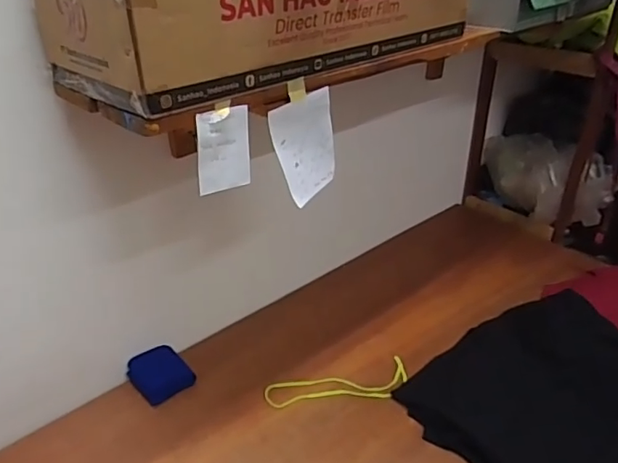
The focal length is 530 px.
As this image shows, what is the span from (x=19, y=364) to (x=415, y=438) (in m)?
0.77

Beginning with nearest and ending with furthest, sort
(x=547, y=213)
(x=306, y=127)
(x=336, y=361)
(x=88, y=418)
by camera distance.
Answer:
(x=306, y=127) → (x=88, y=418) → (x=336, y=361) → (x=547, y=213)

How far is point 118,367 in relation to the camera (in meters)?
1.12

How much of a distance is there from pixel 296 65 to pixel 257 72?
6.6 cm

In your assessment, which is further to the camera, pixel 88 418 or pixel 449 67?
pixel 449 67

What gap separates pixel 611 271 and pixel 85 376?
51.39 inches

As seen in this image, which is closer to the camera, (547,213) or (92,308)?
(92,308)

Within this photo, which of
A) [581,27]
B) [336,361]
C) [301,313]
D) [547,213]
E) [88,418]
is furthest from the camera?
[547,213]

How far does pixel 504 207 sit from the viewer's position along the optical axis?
1.76m

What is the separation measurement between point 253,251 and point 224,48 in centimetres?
73.2

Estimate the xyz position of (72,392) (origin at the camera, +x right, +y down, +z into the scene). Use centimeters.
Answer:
(-48.9, 33.3, 106.5)

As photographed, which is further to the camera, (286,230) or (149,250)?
(286,230)

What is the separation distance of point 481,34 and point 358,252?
0.77 meters

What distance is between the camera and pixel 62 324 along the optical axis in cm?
103.9

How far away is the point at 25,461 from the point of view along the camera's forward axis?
951mm

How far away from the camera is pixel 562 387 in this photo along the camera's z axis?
107.5cm

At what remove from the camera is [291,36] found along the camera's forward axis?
685 mm

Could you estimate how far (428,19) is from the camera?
868 millimetres

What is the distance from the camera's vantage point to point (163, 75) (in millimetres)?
579

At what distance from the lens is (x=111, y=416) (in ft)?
3.42

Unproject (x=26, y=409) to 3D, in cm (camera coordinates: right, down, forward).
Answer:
(-55.7, 35.2, 101.1)

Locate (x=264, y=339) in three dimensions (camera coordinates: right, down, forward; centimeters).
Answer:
(-10.5, 25.4, 124.1)

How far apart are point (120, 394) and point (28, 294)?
28.3 centimetres
